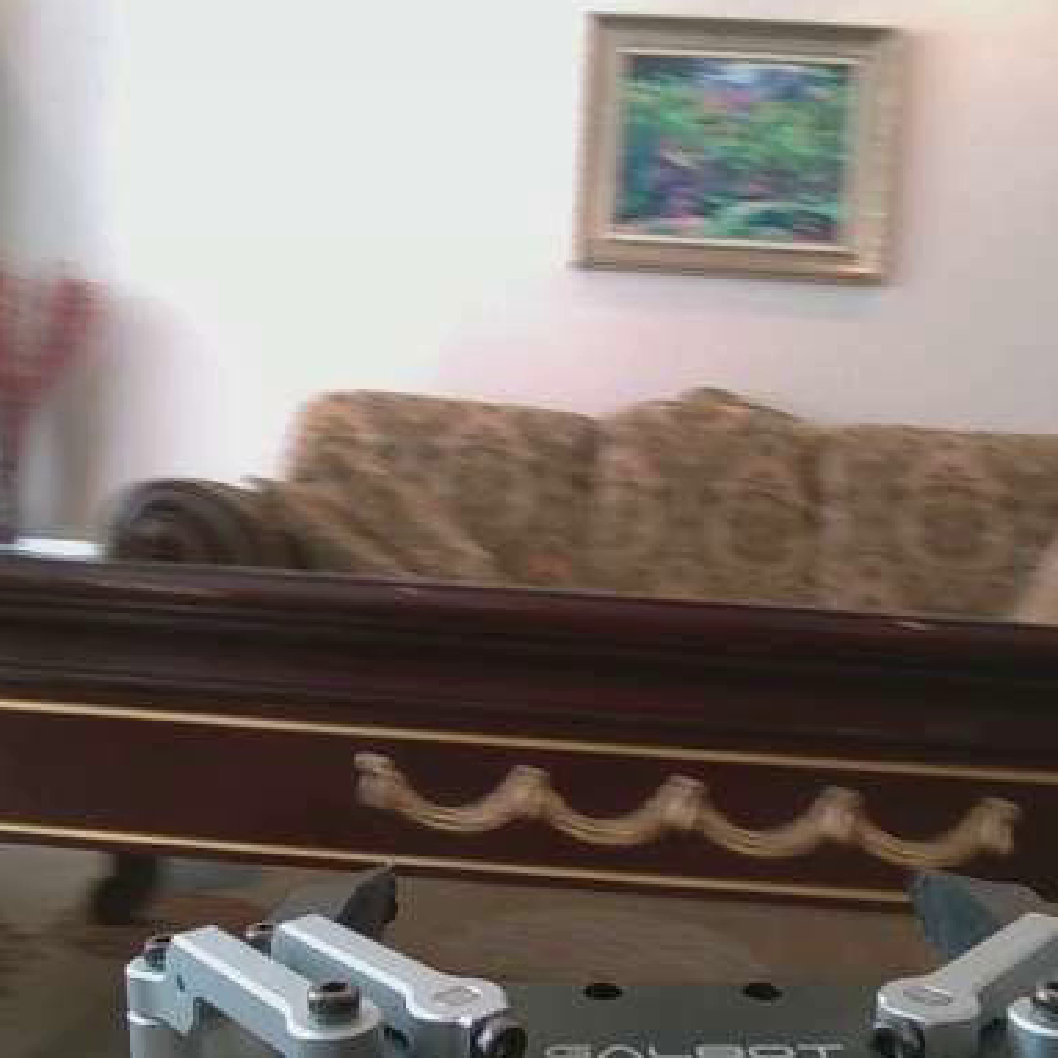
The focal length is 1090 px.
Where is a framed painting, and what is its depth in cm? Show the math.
Pixel: (741, 136)
Edges: (583, 139), (897, 155)
Span in the image = √((897 - 583)² + (155 - 139)²) = 314 px
Physical span ≈ 81.7 cm
Distance = focal length · physical span / span in the image = 1090 · 81.7 / 314 = 283.6 cm
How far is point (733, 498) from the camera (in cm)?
254.9
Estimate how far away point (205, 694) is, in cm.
77.1
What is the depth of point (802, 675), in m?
0.741
